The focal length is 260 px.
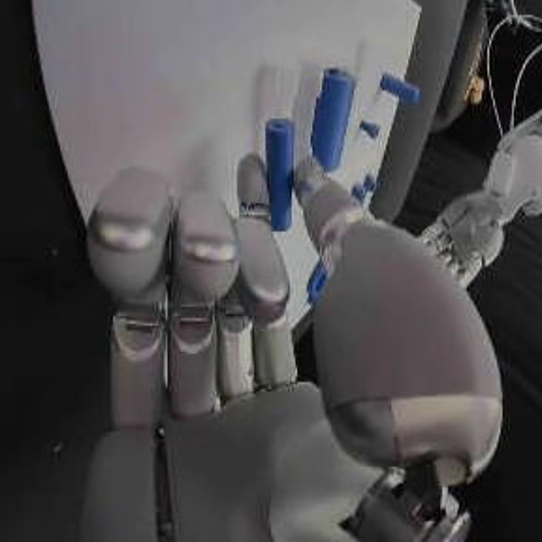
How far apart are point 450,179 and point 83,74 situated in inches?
87.85

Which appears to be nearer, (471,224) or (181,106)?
(181,106)

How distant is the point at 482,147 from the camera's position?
6.470ft

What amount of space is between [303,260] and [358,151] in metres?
0.124

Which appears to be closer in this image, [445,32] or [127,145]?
[127,145]

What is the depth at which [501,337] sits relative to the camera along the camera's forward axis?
0.869 metres

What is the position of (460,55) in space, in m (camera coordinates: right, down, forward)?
(0.980, -0.890, 0.887)

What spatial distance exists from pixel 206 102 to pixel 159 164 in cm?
3.5

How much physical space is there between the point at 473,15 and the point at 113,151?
1.598 meters

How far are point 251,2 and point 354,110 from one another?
14.8 cm

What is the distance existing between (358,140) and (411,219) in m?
1.274

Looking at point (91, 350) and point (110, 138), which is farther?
point (91, 350)

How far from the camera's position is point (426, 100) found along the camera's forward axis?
42.7cm

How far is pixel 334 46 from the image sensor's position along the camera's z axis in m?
0.157

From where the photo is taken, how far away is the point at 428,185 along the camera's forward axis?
1.552 metres

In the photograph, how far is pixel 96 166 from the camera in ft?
0.308

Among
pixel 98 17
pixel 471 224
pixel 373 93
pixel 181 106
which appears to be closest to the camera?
pixel 98 17

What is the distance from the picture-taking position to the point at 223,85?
0.119 m

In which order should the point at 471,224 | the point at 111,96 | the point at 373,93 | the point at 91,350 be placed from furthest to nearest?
the point at 471,224, the point at 373,93, the point at 91,350, the point at 111,96

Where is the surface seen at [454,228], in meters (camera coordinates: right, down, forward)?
(0.275, -0.046, 0.316)

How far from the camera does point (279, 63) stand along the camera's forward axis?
135 mm

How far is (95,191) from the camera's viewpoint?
99mm

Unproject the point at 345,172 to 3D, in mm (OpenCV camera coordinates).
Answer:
(84, -89, 268)
